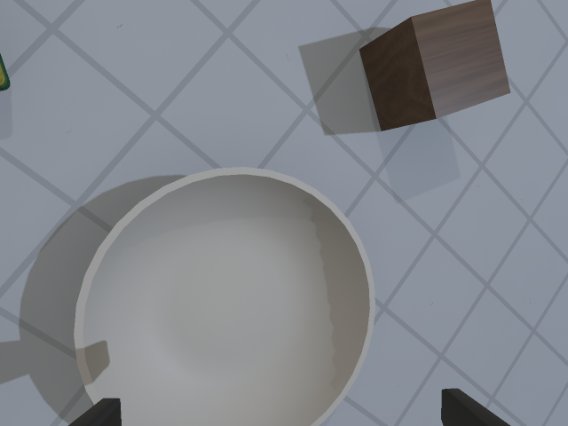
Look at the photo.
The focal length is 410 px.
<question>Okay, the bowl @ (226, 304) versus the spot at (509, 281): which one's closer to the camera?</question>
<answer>bowl @ (226, 304)</answer>
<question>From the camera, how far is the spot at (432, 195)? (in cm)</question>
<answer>23.5</answer>
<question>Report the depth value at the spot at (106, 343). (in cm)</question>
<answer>16.6</answer>
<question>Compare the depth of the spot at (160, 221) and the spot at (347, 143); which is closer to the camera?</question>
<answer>spot at (160, 221)</answer>
